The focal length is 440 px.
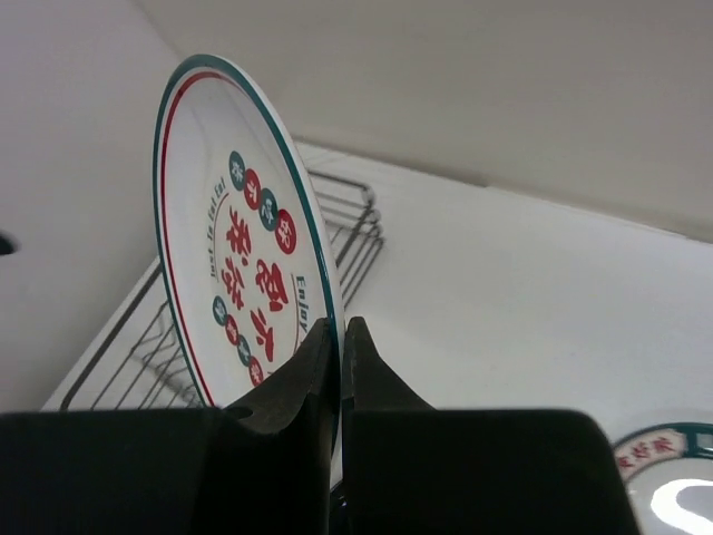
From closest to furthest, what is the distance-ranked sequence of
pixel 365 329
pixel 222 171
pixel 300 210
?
pixel 365 329
pixel 300 210
pixel 222 171

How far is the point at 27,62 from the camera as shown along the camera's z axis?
1.904 ft

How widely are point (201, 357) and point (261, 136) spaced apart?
147 millimetres

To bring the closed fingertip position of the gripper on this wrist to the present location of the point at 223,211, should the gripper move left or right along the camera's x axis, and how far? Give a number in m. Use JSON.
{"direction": "left", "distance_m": 0.060}

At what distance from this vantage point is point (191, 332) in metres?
0.26

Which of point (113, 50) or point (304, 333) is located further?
point (113, 50)

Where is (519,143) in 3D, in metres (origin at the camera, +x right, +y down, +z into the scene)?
(0.171, -0.135, 0.464)

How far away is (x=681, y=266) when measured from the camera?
43.7cm

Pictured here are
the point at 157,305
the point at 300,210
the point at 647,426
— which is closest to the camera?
the point at 300,210

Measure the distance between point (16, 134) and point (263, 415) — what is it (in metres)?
0.72

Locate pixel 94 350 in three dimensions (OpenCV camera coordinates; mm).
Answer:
(-432, 130, 712)

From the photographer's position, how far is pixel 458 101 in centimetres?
46.0

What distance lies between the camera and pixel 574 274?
1.558 ft

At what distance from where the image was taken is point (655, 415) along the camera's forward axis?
0.39 metres

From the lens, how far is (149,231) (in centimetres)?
79.2

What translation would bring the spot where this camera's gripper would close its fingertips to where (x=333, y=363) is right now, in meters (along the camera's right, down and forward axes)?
(-0.001, 0.004, -0.041)

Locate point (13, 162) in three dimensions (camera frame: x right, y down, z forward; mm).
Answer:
(-479, -151, 605)

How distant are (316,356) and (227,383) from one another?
6.23 inches

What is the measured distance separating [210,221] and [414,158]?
0.44 metres

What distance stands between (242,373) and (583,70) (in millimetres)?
340

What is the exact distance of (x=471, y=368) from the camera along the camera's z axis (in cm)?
47.0

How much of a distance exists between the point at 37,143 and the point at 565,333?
732mm

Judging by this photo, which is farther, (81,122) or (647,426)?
(81,122)

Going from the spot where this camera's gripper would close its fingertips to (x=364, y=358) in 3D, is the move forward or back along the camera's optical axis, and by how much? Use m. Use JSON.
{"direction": "back", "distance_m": 0.045}

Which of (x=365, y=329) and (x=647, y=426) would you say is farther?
(x=647, y=426)

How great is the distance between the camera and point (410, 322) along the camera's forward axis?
522mm

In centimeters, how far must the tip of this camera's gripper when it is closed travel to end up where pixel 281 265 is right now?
4.7
